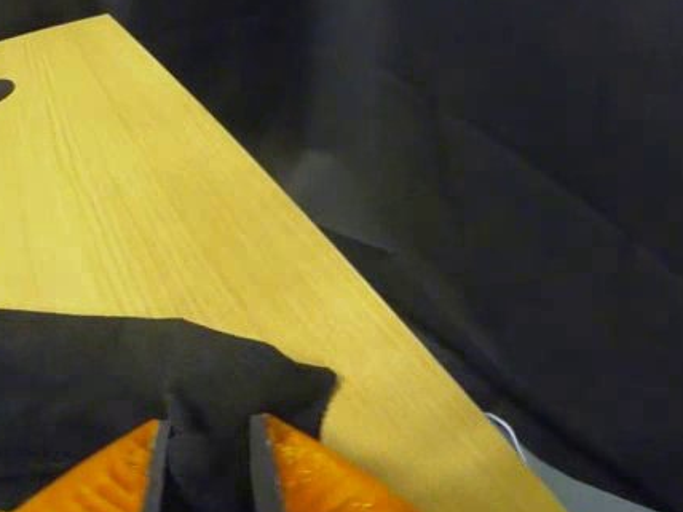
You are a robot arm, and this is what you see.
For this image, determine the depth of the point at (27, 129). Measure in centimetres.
Approximately 25.6cm
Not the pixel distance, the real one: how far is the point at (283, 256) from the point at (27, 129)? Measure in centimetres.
Approximately 18.4cm
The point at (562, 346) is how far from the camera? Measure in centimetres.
Approximately 71.2cm
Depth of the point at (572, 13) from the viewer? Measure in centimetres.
Approximately 45.2cm
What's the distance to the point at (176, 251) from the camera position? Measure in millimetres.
Approximately 193mm
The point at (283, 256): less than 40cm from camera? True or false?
True
